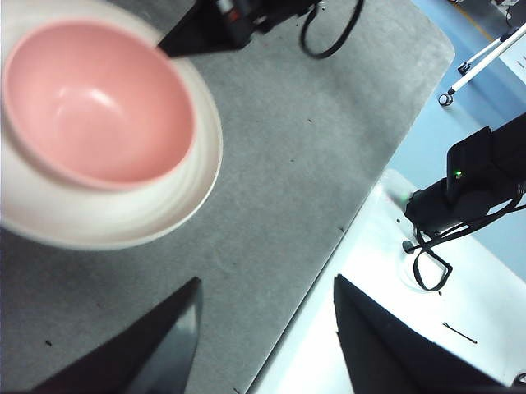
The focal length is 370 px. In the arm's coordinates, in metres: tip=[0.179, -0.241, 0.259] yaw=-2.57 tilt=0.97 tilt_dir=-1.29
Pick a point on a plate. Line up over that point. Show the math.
Plate: pixel (177, 209)
Spot straight below the gripper: (160, 374)
Offset right in the picture ≈ -0.017 m, ignoring height (the point only appears right of the landing spot because of the viewpoint)
Offset up in the picture ≈ 0.107 m
Picture right, in the arm's axes = (cos(yaw), sin(yaw)) = (cos(-2.57), sin(-2.57)) = (-0.841, -0.541)
Picture up, in the arm's axes = (-sin(yaw), cos(yaw)) = (0.541, -0.841)
Move = offset right × picture right + offset up × picture up = -0.017 × (-0.841, -0.541) + 0.107 × (0.541, -0.841) = (0.072, -0.081) m
New position = tip + move = (0.179, -0.241) + (0.072, -0.081) = (0.251, -0.322) m
Length of the move = √(0.072² + (-0.081)²) = 0.108 m
Lined up before moving (within 0.02 m)? 0.108 ≥ 0.02, so no
